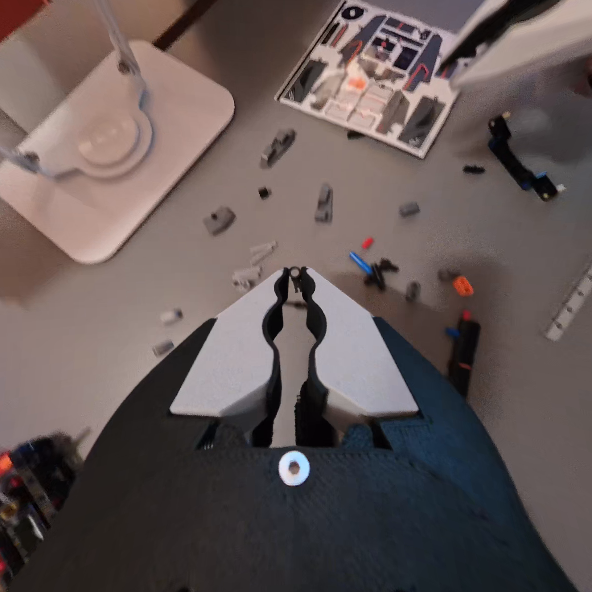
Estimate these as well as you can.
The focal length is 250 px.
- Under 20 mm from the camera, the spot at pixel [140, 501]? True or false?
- False
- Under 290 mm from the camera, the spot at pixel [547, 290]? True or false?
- True
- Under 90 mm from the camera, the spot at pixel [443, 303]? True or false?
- False
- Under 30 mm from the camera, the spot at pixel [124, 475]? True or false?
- False
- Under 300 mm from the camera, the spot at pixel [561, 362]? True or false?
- True
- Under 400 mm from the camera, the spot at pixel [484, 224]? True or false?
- True
